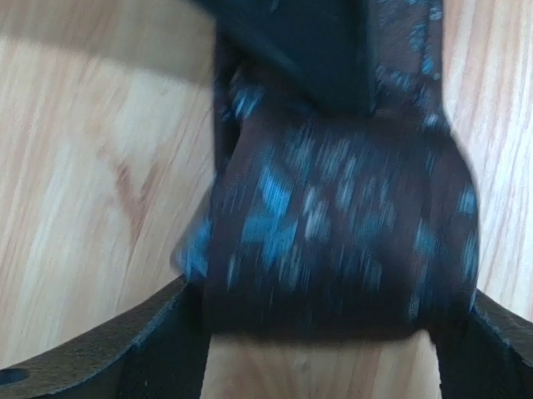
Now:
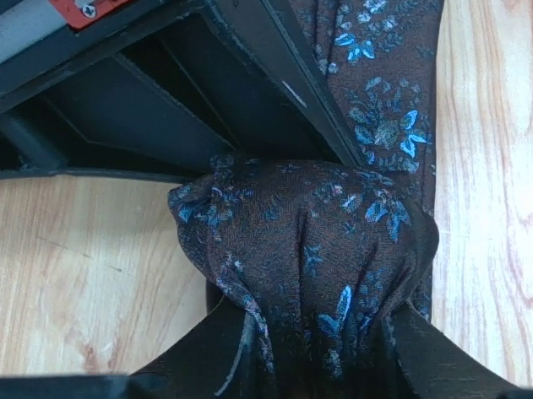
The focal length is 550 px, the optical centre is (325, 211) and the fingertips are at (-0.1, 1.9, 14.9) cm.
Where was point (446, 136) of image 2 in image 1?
[523, 21]
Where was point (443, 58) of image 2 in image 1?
out of view
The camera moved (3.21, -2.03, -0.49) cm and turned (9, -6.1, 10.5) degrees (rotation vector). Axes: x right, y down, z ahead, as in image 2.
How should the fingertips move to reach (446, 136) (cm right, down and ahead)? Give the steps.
Same point in image 1: (523, 21)
Lens distortion: small
Without the rotation = (523, 21) rotated by (-9, 6.1, -10.5) degrees = (550, 70)
Parallax in x = 550 - 446 = 104 px
Pixels from centre = 550 - 325 = 225 px
Depth = (focal length * move right - pixels from centre * move ahead) / parallax = (550 * 3.21 - 225 * (-0.49)) / 104 = (1765.5 - (-110.25)) / 104 = 1875.75 / 104 = 18.0 cm
Right of the camera = (x - centre x) * depth / focal length = (446 - 325) * 18.0 / 550 = 4.0 cm
Down from the camera = (y - centre y) * depth / focal length = (136 - 211) * 18.0 / 550 = -2.5 cm
Offset = (right, down, depth) - fingertips = (4.0, -2.5, 18.0) - (-0.1, 1.9, 14.9) = (4.1, -4.4, 3.1) cm
Is that point where the fingertips would close? no
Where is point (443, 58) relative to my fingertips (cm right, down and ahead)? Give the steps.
Same point in image 1: out of view, so can't triangulate
Depth by eye ≈ 18.4 cm
Right of the camera = (x - centre x) * depth / focal length = (443 - 325) * 18.4 / 550 = 3.9 cm
Down from the camera = (y - centre y) * depth / focal length = (58 - 211) * 18.4 / 550 = -5.1 cm
Offset = (right, down, depth) - fingertips = (3.9, -5.1, 18.4) - (-0.1, 1.9, 14.9) = (4.0, -7.0, 3.5) cm
Is that point where the fingertips would close? no
